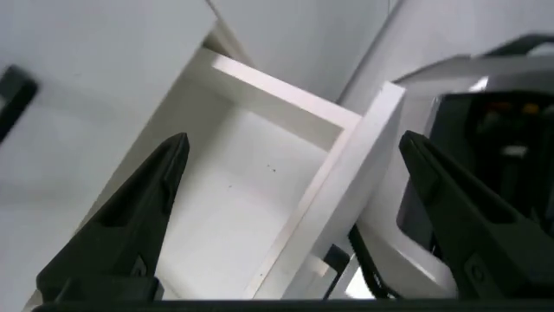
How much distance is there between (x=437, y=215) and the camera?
10.6 cm

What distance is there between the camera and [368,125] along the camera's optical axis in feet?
0.74

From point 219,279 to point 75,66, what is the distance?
317mm

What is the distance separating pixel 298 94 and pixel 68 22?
196 millimetres

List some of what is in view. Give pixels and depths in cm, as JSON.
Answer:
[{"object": "drawer", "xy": [259, 191], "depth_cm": 42.6}]

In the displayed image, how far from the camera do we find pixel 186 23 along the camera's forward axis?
27.9cm

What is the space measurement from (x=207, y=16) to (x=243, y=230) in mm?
281

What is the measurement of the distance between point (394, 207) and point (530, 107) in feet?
0.91

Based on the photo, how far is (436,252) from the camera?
18.05 inches

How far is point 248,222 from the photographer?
419 millimetres

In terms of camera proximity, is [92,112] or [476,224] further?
[92,112]

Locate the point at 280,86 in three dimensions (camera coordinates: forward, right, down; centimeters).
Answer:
(30.4, 0.4, -7.8)

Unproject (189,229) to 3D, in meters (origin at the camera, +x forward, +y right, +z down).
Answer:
(0.447, -0.136, 0.109)

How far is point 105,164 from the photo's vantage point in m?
0.28

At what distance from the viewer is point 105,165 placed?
27.7cm

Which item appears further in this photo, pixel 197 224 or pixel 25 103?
pixel 197 224

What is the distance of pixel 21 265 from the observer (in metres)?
0.26

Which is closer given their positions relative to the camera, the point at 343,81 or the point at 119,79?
the point at 119,79
